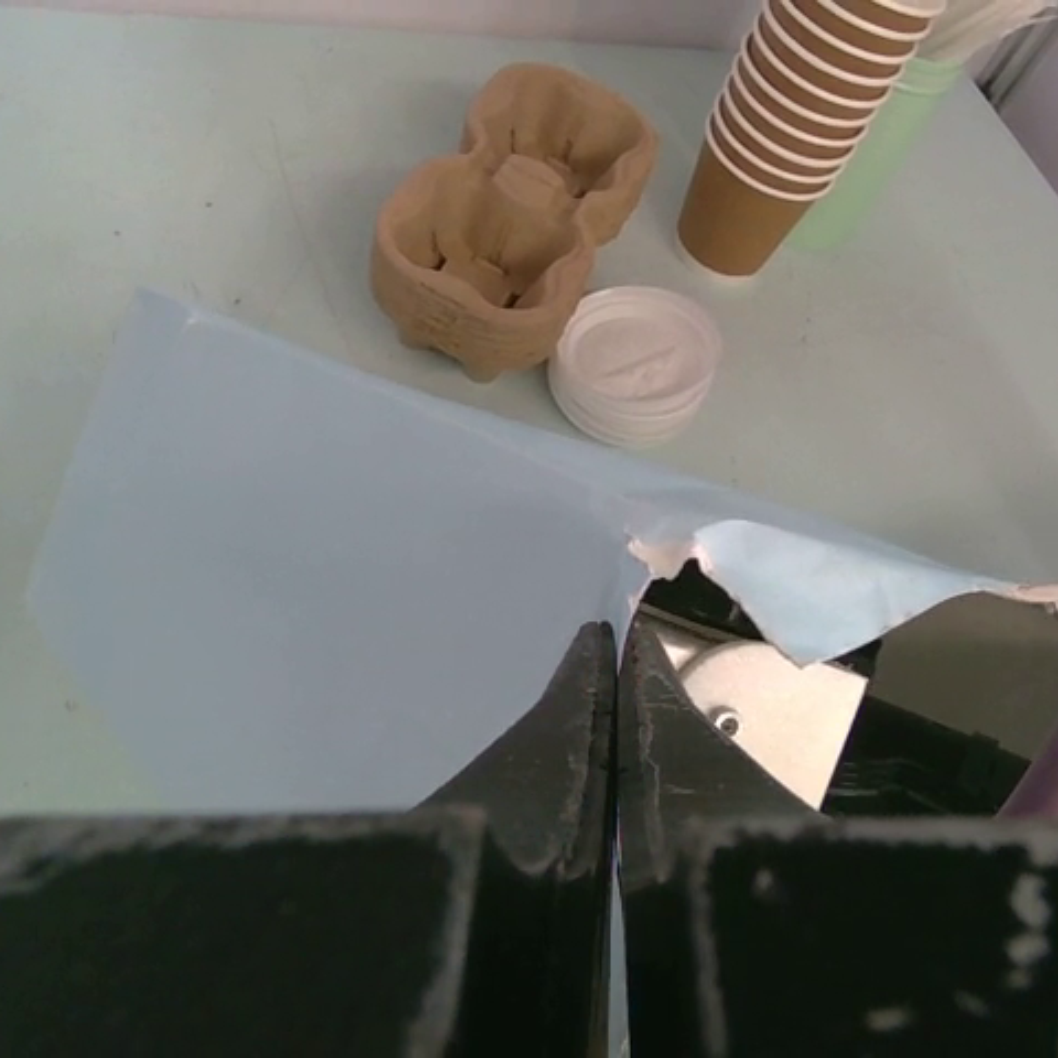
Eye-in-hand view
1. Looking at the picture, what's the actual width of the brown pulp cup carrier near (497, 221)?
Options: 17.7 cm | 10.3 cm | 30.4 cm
10.3 cm
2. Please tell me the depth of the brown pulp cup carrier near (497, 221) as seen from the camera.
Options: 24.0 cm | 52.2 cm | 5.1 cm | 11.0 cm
52.2 cm
